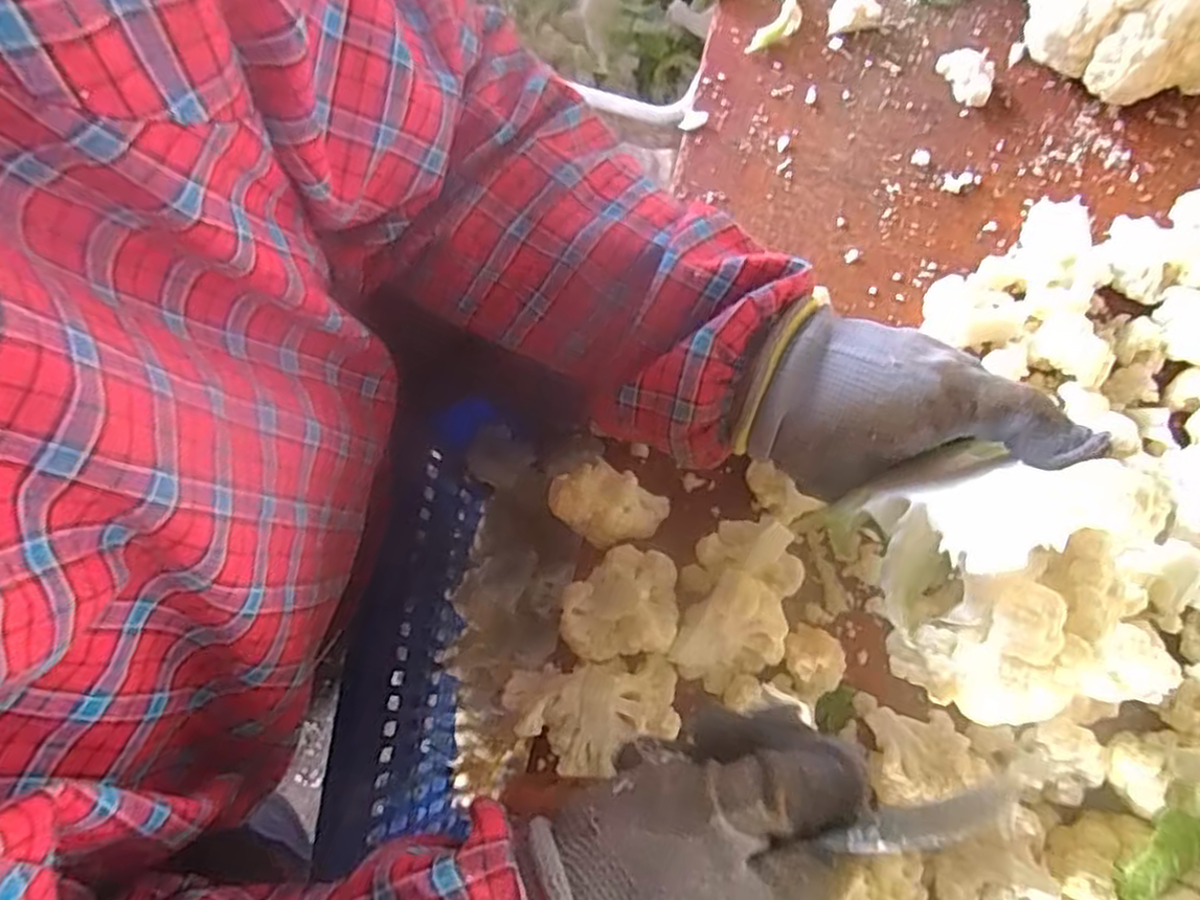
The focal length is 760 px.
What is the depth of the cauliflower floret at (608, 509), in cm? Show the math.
Endpoints: (558, 473), (651, 538)
True span: about 5.8 cm
Span in the image = sqrt((651 - 558)^2 + (538 - 473)^2) = 113 px
Depth = focal length * true span / span in the image = 760 * 5.8 / 113 = 39.0 cm
